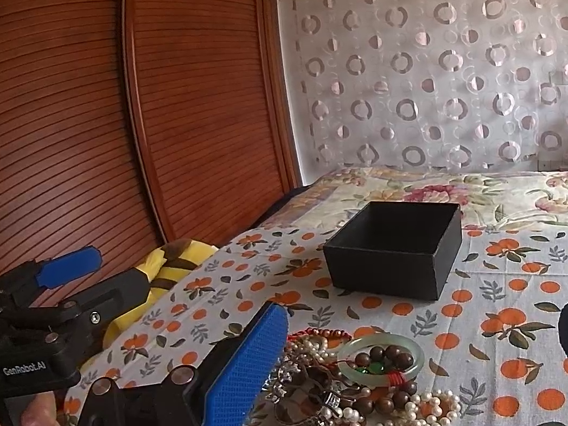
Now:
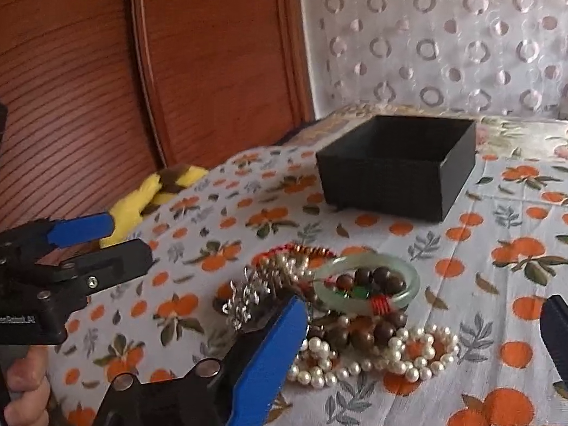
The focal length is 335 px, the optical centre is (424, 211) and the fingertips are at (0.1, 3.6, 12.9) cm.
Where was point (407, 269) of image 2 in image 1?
[412, 345]
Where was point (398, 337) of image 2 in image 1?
[412, 402]
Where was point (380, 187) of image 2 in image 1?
[382, 274]
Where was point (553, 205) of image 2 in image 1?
[531, 276]
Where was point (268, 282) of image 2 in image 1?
[298, 364]
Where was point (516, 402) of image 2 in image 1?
out of view
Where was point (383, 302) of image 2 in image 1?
[398, 376]
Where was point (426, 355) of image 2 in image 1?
[435, 413]
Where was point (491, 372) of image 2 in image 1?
[487, 421]
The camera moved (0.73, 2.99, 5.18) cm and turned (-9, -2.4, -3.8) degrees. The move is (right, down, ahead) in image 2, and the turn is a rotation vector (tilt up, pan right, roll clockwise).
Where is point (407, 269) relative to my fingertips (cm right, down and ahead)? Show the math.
Same point in image 1: (412, 345)
Lens distortion: too large to triangulate
Depth by eye ≈ 23.8 cm
Right of the camera = (x − centre x) × depth ÷ focal length = (407 − 424) × 23.8 ÷ 335 = -1.2 cm
Down from the camera = (y − centre y) × depth ÷ focal length = (269 − 211) × 23.8 ÷ 335 = 4.1 cm
Offset = (right, down, depth) − fingertips = (-1.2, 4.1, 23.8) − (0.1, 3.6, 12.9) = (-1.3, 0.5, 10.9) cm
Between the fingers? no
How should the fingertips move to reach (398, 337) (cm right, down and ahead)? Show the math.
Same point in image 1: (412, 402)
Lens distortion: too large to triangulate
Depth by eye ≈ 17.9 cm
Right of the camera ≈ -1.4 cm
Down from the camera ≈ 7.1 cm
Offset = (right, down, depth) − fingertips = (-1.4, 7.1, 17.9) − (0.1, 3.6, 12.9) = (-1.5, 3.5, 5.0) cm
Between the fingers? no
